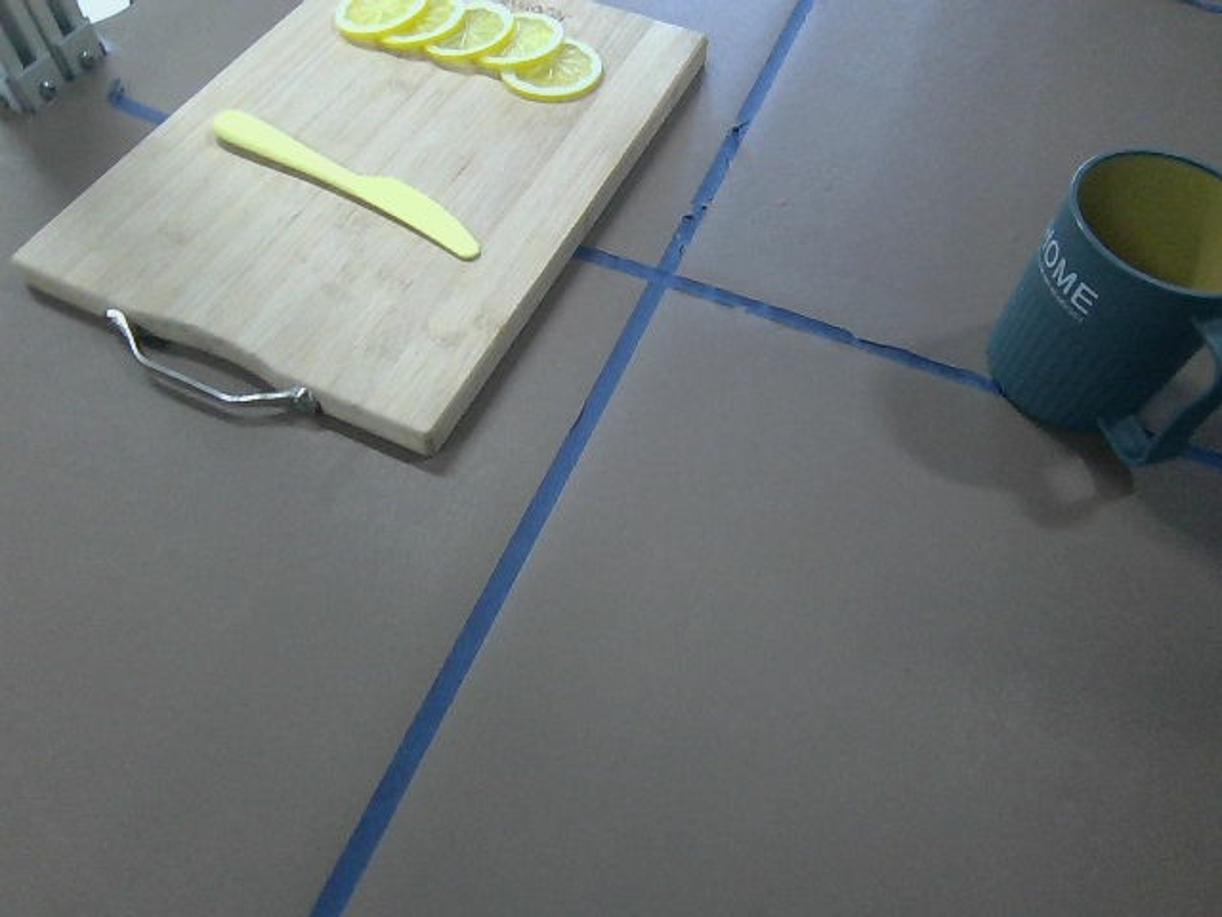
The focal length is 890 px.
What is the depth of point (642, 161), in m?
0.505
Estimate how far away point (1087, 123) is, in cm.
53.4
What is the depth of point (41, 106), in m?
0.511
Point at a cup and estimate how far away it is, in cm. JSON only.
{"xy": [1114, 306], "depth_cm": 34.6}
